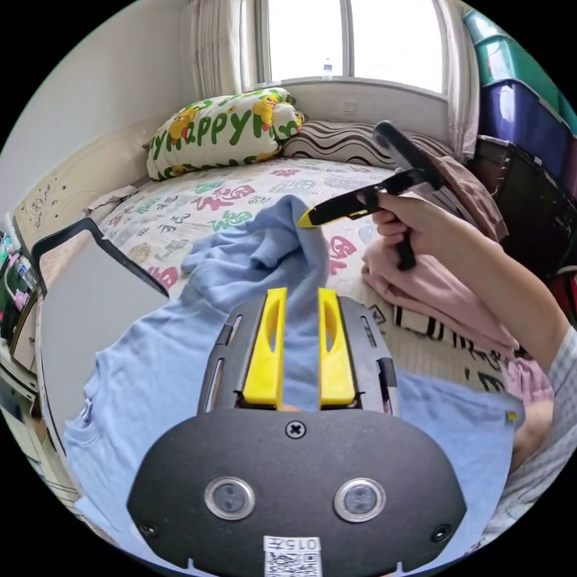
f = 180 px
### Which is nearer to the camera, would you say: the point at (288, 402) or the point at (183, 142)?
the point at (288, 402)

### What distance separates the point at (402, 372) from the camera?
7.2 inches

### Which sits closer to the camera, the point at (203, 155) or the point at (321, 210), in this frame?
the point at (321, 210)

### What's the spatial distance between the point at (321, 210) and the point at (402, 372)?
8.7 inches

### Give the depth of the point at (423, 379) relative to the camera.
6.3 inches

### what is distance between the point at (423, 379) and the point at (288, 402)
6.2 inches

